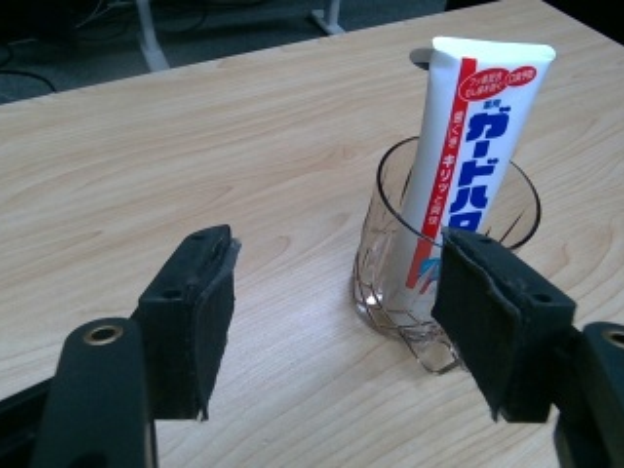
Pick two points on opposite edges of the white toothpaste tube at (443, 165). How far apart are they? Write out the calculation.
Actual span ≈ 13.3 cm
Edge pixels: (385, 302), (496, 42)
Span in pixels = √((496 − 385)² + (302 − 42)²) = 283 px
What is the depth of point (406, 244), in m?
0.189
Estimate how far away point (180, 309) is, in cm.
7.0
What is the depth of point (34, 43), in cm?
152.6
